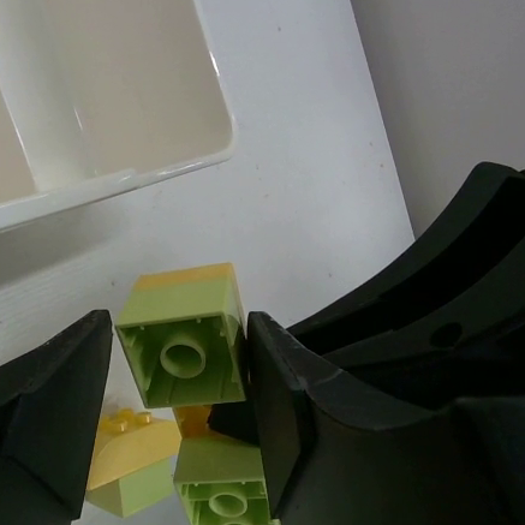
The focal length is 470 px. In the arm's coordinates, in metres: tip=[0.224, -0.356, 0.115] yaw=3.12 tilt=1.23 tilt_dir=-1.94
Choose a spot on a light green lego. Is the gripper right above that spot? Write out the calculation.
Light green lego: pixel (143, 488)
Spot straight below the gripper: (185, 321)
Error right in the picture ≈ 0.050 m, ignoring height (the point only appears left of the landing spot because of the viewpoint)
Error up in the picture ≈ -0.074 m
Picture right, in the arm's axes = (cos(yaw), sin(yaw)) = (cos(3.12), sin(3.12)) = (-1.000, 0.022)
Picture up, in the arm's axes = (-sin(yaw), cos(yaw)) = (-0.022, -1.000)
Move = error right · picture right + error up · picture up = 0.050 · (-1.000, 0.022) + (-0.074) · (-0.022, -1.000) = (-0.048, 0.075) m
Target = tip + move = (0.224, -0.356) + (-0.048, 0.075) = (0.176, -0.281) m
Distance to move = √((-0.048)² + 0.075²) = 0.089 m
Lined up (within 0.02 m)? 0.089 ≥ 0.02, so no
